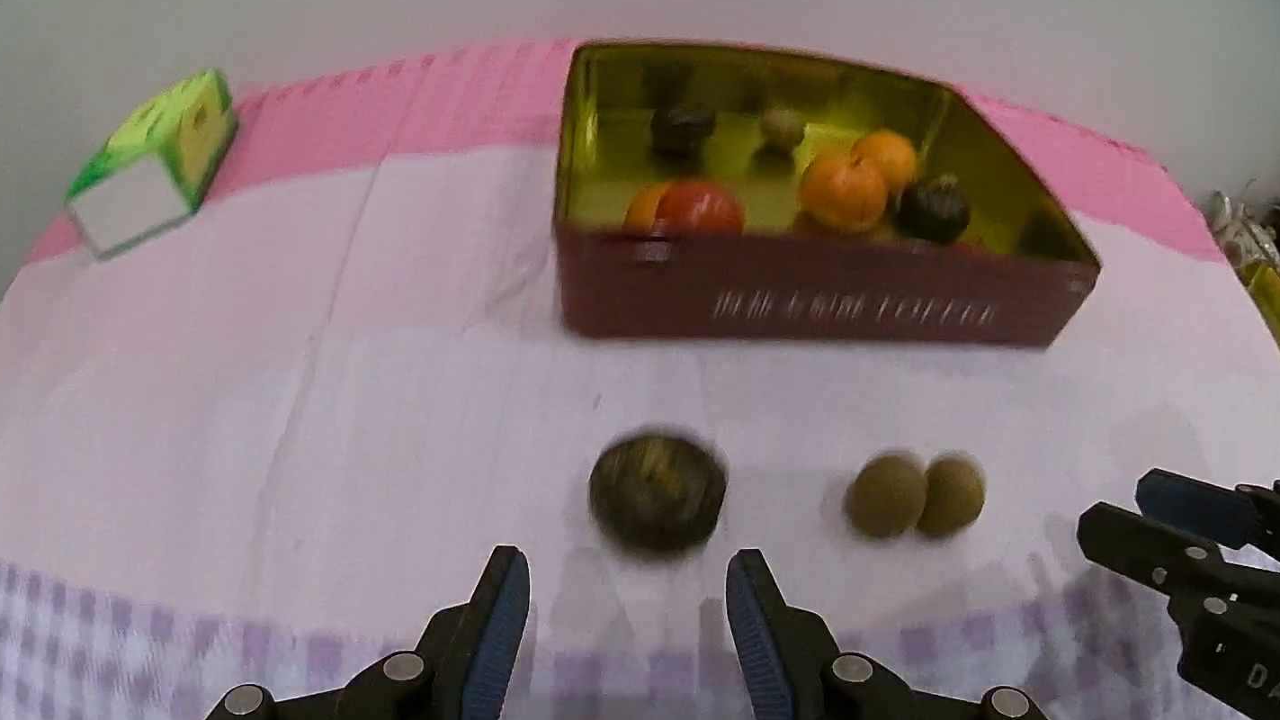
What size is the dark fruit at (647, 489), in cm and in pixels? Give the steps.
Physical size ≈ 3.6 cm
Edges: (592, 471), (718, 513)
Apparent size = sqrt((718 - 592)^2 + (513 - 471)^2) = 133 px
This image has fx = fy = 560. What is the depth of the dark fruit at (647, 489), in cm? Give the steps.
Depth = focal length * physical size / apparent size = 560 * 3.6 / 133 = 15.2 cm
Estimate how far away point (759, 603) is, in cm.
9.6
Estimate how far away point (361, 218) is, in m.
0.240
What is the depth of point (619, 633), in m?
0.145
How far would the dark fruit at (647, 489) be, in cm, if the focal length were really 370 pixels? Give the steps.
Depth = focal length * physical size / apparent size = 370 * 3.6 / 133 = 10.0 cm
